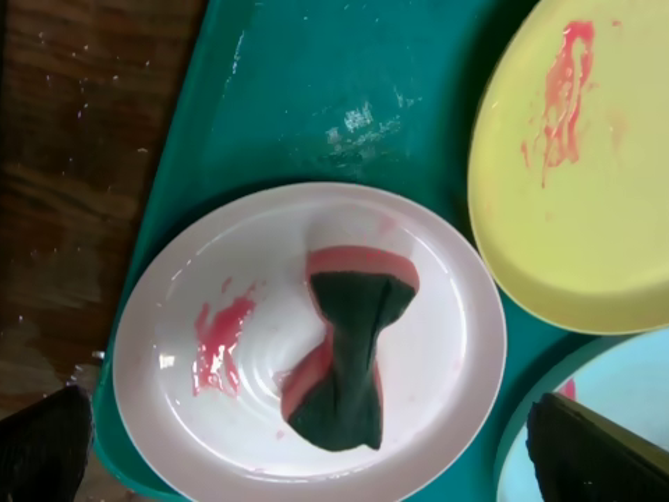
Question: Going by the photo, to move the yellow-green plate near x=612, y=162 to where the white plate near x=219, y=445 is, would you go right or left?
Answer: left

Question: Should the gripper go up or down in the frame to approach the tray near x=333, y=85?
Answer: up

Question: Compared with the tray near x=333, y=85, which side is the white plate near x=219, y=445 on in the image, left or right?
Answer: left

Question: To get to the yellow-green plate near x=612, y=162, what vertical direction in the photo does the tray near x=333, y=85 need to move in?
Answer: down

